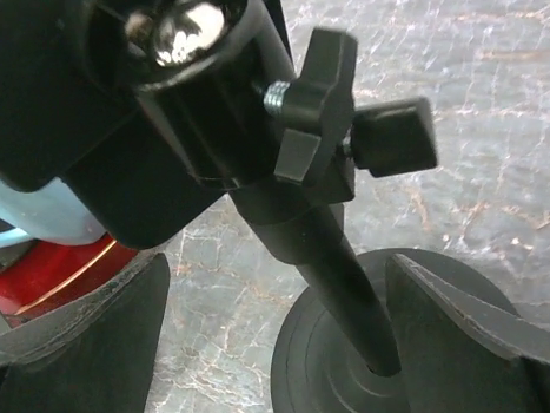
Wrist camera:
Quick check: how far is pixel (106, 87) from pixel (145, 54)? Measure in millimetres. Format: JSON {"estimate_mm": 15}
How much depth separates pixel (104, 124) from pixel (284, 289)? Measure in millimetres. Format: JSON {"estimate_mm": 155}
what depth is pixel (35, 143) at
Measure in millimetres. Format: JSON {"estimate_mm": 85}
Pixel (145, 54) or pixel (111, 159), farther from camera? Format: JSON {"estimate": "pixel (111, 159)"}
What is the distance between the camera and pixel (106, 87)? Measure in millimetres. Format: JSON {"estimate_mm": 85}
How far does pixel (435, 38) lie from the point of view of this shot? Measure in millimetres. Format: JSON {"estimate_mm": 312}
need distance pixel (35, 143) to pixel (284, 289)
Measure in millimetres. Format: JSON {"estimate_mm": 179}
